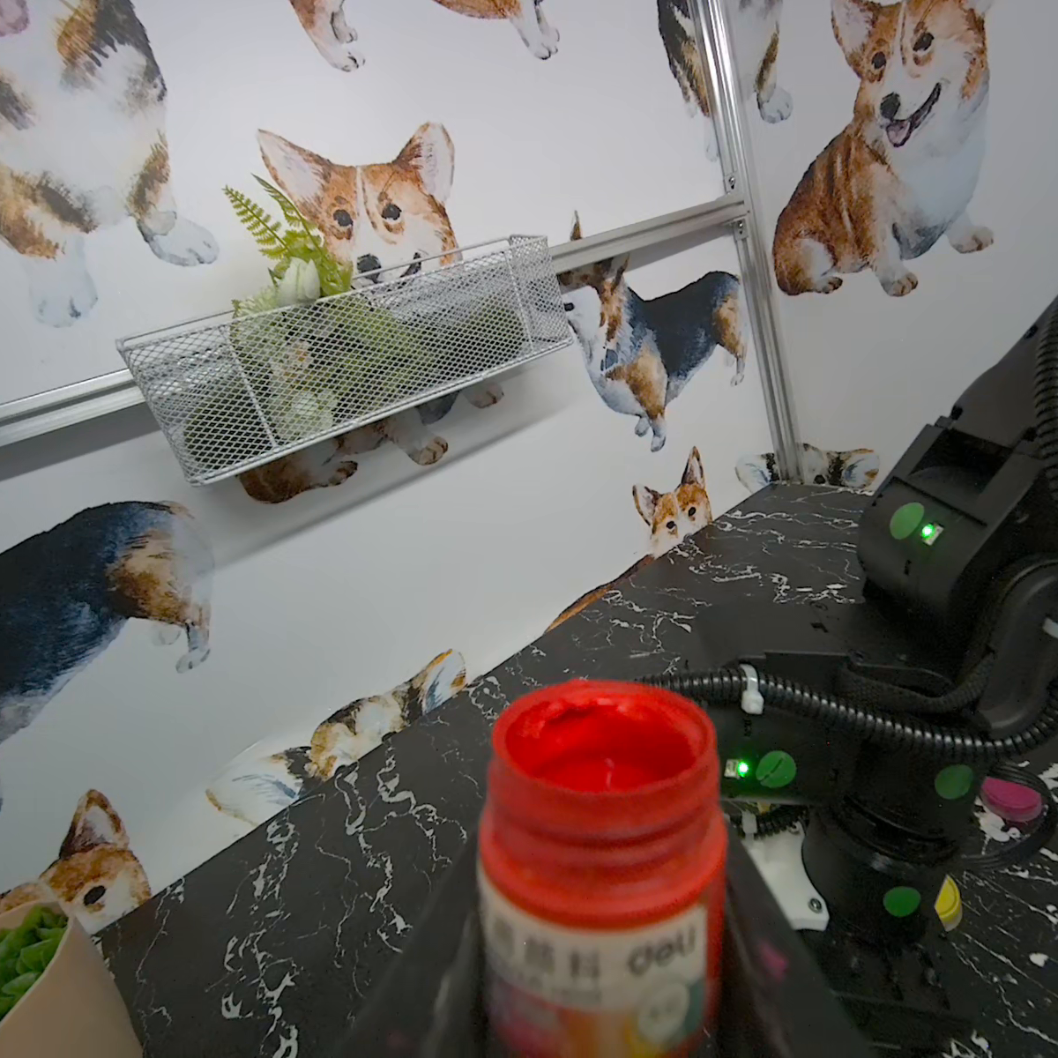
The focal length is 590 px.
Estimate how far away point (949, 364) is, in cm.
79.8
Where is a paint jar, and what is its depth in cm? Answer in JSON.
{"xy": [586, 975], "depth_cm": 6.4}
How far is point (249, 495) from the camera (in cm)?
61.6
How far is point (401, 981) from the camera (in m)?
0.065
